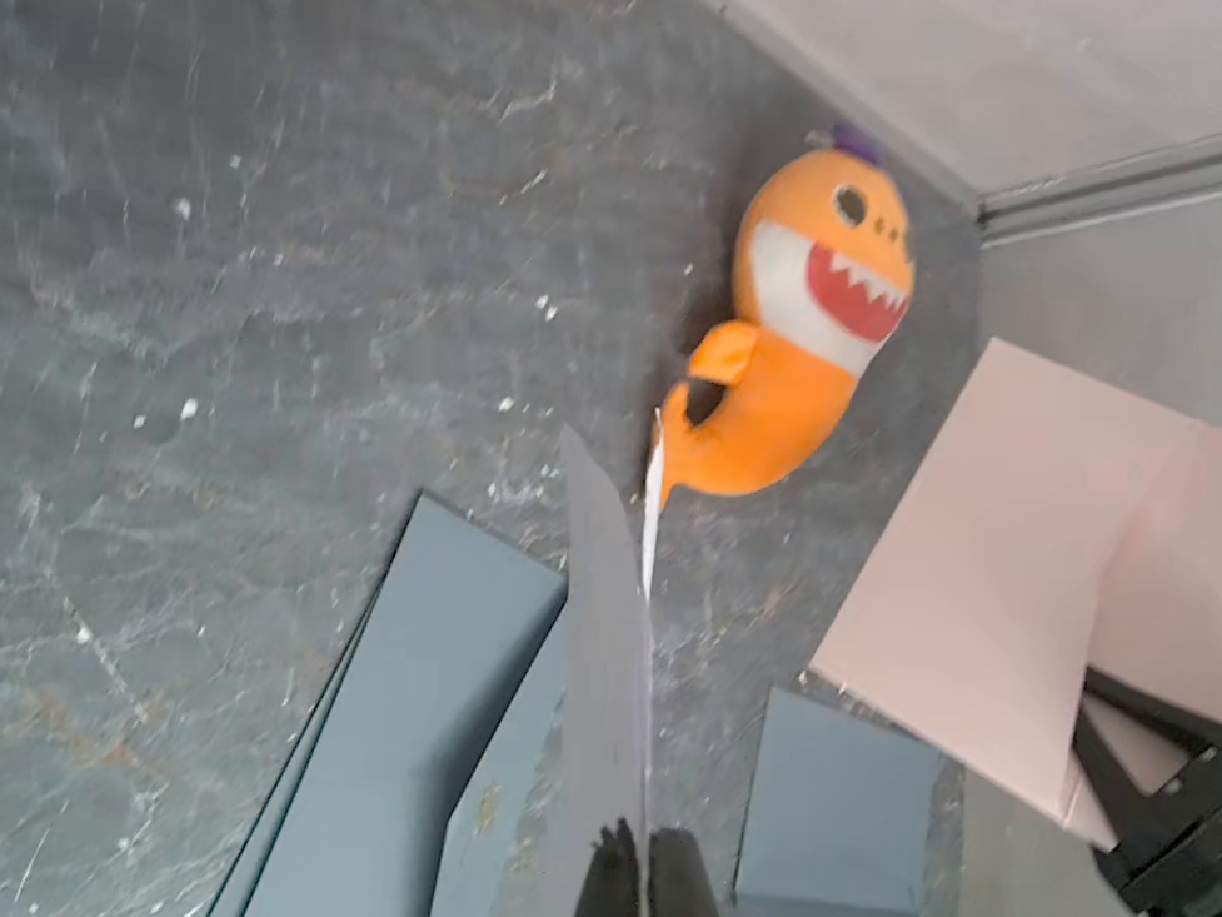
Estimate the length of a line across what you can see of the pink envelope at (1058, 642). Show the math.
Actual size ≈ 17.6 cm
Opposite edges: (983, 775), (1187, 415)
Size in the image = sqrt((1187 - 983)^2 + (775 - 415)^2) = 414 px
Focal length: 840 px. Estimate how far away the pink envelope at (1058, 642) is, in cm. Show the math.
Distance from the camera = focal length * actual size / size in the image = 840 * 17.6 / 414 = 35.7 cm
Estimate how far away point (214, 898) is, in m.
0.303
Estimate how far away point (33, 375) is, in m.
0.275
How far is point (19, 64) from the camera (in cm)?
27.7
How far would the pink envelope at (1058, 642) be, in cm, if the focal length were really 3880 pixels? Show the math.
Distance from the camera = focal length * actual size / size in the image = 3880 * 17.6 / 414 = 164.9 cm
